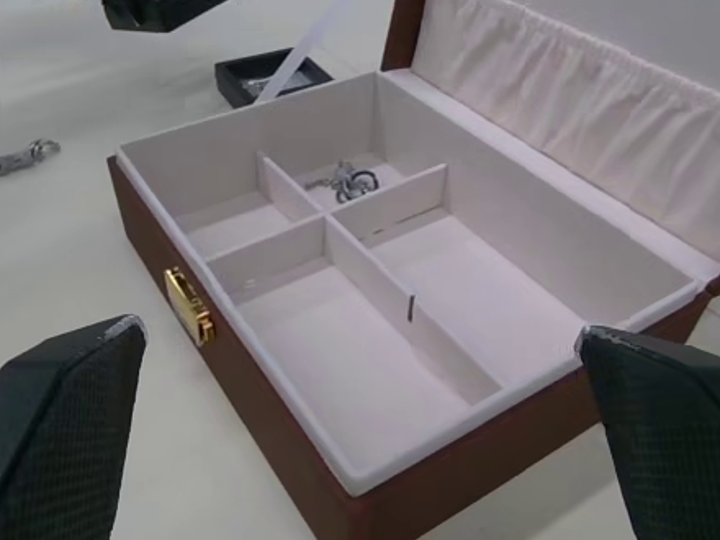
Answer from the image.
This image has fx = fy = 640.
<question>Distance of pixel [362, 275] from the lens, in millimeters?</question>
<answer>306</answer>
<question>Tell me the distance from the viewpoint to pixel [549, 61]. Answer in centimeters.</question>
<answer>31.3</answer>
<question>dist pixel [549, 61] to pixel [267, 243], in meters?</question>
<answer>0.160</answer>
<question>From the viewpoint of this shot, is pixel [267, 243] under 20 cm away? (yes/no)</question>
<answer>No</answer>
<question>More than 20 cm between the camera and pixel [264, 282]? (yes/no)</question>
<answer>Yes</answer>
